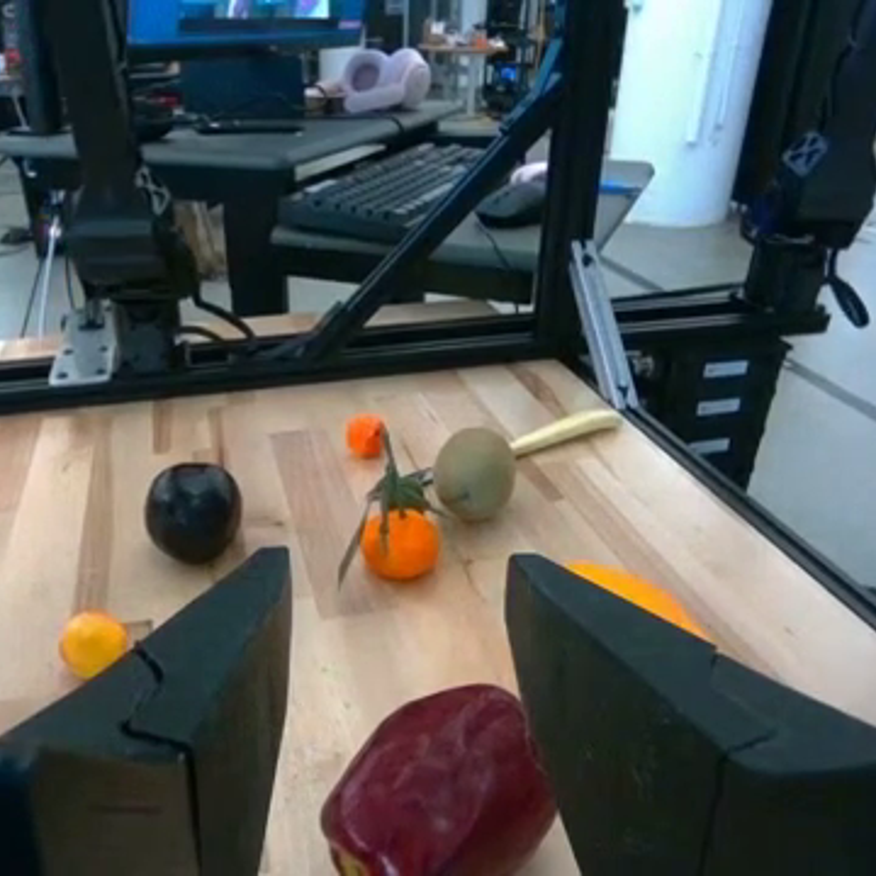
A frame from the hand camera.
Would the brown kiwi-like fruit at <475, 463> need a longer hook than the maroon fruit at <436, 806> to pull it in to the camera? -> yes
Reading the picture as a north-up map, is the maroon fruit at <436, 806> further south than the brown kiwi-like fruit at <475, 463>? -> yes
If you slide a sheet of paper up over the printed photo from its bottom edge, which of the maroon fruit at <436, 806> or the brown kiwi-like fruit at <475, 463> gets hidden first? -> the maroon fruit
